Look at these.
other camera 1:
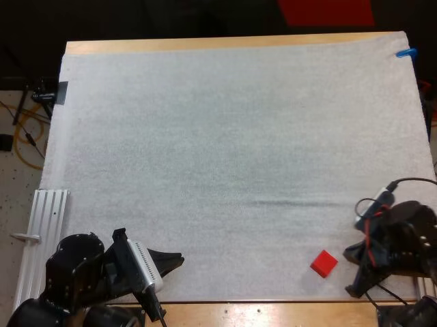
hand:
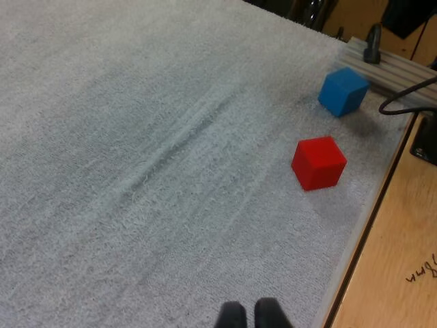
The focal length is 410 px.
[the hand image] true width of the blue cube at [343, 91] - 6 centimeters
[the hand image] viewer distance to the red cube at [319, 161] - 43 centimeters
